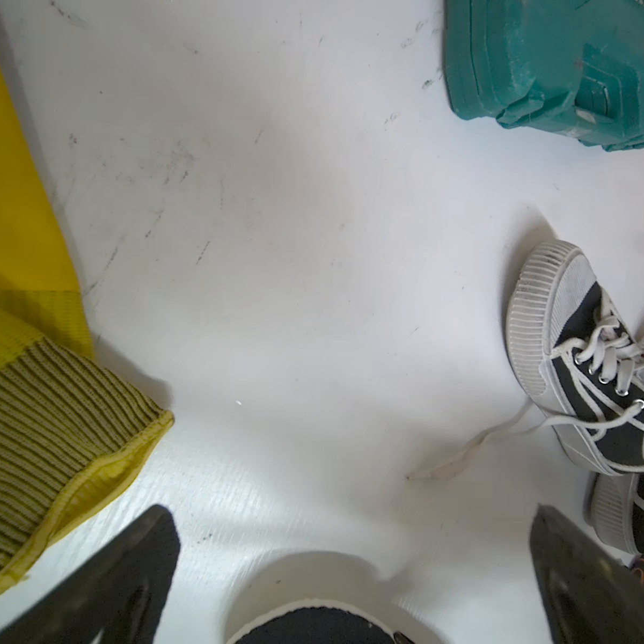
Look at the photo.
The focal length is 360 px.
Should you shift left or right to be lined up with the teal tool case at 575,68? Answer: right
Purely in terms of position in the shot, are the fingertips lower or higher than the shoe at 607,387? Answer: lower
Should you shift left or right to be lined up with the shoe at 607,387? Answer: right
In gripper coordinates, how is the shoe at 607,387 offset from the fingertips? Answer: right: 203mm; down: 86mm; forward: 171mm
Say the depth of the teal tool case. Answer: 216mm
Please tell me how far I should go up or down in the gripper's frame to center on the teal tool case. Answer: up: 118mm
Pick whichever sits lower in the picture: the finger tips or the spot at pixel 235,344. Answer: the finger tips
